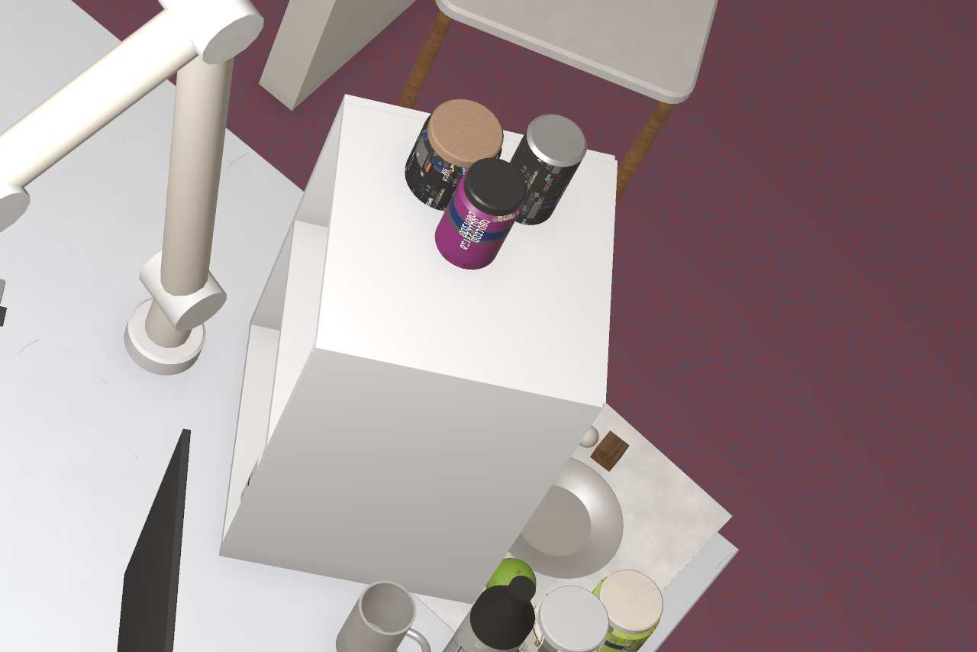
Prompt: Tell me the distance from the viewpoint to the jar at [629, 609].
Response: about 3.20 m

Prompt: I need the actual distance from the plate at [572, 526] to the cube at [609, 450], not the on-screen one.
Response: about 0.11 m

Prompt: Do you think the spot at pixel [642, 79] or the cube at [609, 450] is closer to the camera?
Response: the cube at [609, 450]

